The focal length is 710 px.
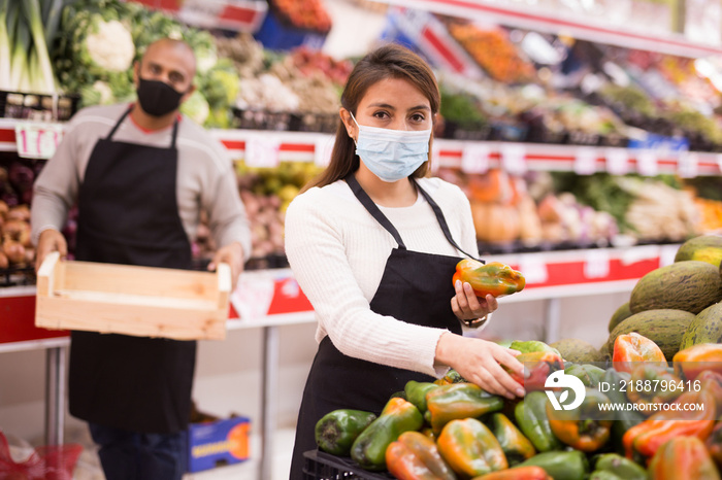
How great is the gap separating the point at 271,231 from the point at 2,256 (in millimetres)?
1333

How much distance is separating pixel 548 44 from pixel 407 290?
4800 millimetres

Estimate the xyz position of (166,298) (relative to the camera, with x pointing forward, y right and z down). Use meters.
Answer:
(2.62, -0.72, 0.22)

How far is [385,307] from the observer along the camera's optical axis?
1811 mm

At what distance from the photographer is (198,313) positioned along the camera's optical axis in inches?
92.9

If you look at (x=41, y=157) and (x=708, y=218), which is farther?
(x=708, y=218)

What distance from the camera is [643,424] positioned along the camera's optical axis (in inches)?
44.8

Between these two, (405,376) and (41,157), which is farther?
(41,157)

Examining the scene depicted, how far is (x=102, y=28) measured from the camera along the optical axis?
122 inches

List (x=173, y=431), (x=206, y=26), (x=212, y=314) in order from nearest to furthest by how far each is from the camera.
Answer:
(x=212, y=314) < (x=173, y=431) < (x=206, y=26)

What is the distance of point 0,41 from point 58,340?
4.24 feet

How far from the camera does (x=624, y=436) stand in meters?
1.15

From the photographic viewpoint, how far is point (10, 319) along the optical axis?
2.77 metres

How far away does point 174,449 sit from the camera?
9.46 ft

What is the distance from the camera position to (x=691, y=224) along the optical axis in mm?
5508

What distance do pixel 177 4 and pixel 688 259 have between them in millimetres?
3219

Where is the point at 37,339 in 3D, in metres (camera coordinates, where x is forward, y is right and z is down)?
(2.86, -1.31, 0.40)

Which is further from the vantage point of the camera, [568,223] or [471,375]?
[568,223]

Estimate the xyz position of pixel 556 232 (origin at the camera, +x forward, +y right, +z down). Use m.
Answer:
(4.80, 1.33, -0.05)

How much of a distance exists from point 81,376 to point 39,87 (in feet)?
4.12

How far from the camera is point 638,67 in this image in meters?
6.51

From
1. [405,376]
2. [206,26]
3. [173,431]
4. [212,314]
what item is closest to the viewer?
[405,376]

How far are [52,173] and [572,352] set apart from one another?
204 centimetres
